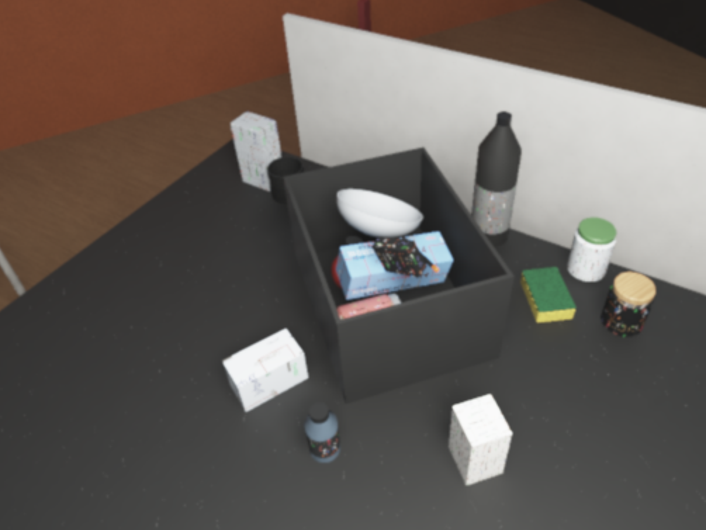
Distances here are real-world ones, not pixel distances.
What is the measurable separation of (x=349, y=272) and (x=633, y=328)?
544 millimetres

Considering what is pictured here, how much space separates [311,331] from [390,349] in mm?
241

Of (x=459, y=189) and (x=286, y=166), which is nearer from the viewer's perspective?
(x=286, y=166)

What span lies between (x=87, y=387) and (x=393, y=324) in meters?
0.592

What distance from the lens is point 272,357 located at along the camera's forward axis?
1077 mm

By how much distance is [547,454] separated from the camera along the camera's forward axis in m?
0.999

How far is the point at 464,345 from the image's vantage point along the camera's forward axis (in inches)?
42.37

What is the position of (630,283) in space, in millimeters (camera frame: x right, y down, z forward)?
(513, 34, 1109)

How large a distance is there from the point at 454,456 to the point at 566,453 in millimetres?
184

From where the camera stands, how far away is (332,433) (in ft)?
3.168

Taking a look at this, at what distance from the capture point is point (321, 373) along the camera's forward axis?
113.9cm

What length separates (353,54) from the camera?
1682mm

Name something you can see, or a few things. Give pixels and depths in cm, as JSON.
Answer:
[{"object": "box", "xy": [266, 369], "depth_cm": 106.0}, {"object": "bottle", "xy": [497, 180], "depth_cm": 122.3}, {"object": "jar", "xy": [627, 304], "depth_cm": 109.6}]

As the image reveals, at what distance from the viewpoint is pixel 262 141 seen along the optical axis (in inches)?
56.59

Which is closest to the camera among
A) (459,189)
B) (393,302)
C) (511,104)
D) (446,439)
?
(446,439)

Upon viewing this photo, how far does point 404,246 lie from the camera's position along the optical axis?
3.465 ft

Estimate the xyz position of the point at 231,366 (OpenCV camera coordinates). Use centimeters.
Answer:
(-21.0, 17.5, 106.9)
